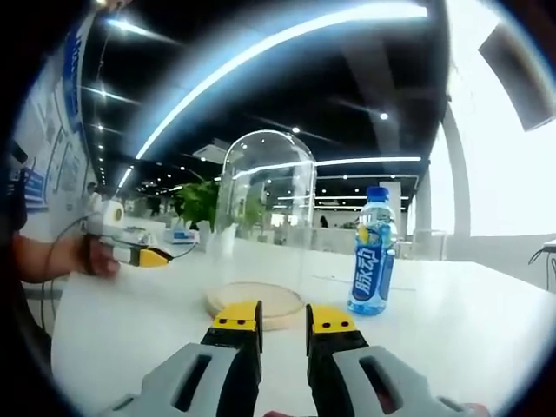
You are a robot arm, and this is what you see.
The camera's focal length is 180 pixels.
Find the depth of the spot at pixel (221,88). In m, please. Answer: 2.27 m
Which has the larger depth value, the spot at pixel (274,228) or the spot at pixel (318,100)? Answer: the spot at pixel (318,100)
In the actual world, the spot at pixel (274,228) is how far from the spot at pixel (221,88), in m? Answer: 2.99 m
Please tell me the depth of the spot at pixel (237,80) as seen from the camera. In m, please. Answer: 2.14 m
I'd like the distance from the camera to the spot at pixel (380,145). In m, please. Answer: 3.34 m
